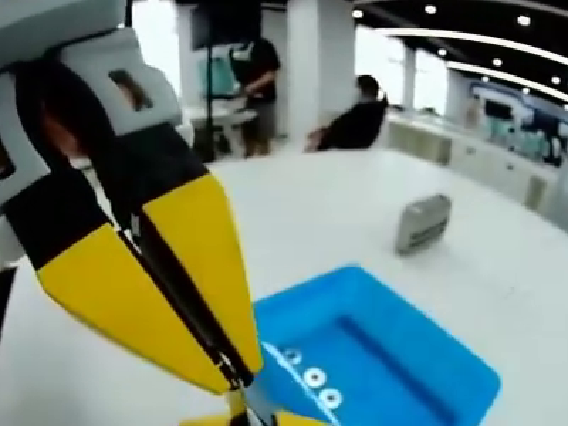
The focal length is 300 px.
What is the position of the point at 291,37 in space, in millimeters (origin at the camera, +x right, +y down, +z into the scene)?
(168, -2402, 3596)

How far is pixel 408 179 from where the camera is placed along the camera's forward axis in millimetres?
736

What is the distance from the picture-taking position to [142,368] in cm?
19.9

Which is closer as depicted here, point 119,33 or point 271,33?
point 119,33

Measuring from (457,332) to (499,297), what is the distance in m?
0.119

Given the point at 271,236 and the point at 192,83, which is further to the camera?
the point at 192,83

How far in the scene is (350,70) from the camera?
3.792 m

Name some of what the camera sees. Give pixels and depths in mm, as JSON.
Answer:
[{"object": "person", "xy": [361, 124], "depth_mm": 1758}]

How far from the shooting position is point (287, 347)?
23.3 centimetres

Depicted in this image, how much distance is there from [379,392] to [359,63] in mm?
5186

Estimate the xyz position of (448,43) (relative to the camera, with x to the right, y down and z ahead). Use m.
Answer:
(3.027, -3.225, 4.272)

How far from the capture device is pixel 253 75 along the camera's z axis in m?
2.227

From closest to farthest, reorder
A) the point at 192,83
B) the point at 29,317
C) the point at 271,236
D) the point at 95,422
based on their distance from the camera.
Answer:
the point at 95,422
the point at 29,317
the point at 271,236
the point at 192,83

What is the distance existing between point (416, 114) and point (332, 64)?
2.001 m

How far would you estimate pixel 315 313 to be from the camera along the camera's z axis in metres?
0.249

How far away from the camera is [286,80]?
12.848ft

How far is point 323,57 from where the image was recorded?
3.473 meters

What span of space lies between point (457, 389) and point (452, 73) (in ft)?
21.349
